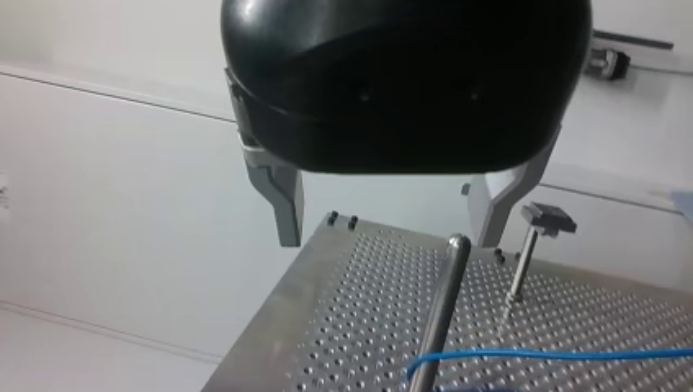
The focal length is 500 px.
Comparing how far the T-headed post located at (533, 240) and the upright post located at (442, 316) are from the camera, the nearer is the upright post.
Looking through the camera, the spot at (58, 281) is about 143.4 cm away.
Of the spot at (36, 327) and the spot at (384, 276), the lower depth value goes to the spot at (384, 276).
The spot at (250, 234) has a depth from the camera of 129.4 cm.
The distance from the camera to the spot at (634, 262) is 114.4 cm.
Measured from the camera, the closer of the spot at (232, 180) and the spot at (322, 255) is the spot at (322, 255).
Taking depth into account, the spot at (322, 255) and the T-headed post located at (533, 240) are 23.9 cm apart.
